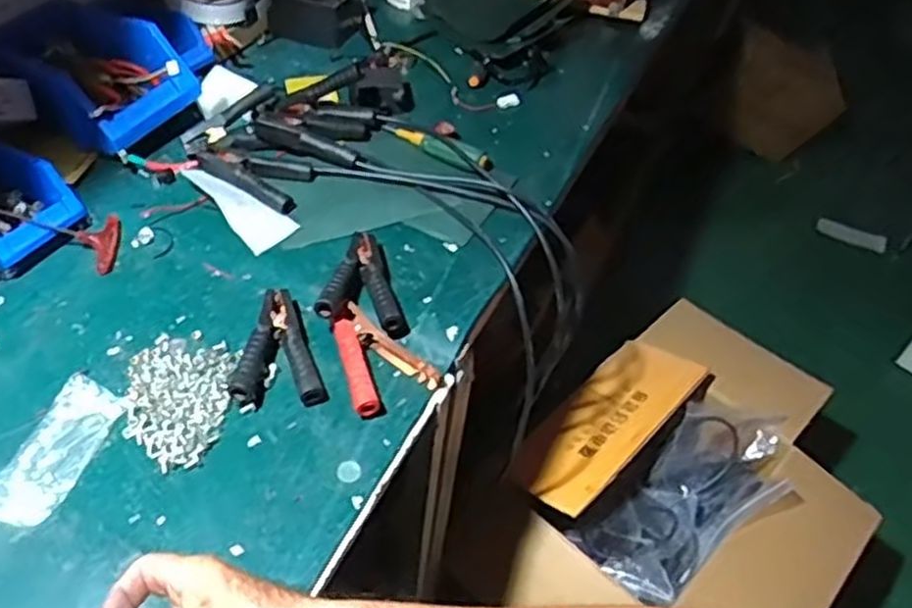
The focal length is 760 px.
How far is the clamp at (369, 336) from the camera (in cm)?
75.1
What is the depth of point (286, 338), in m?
0.74
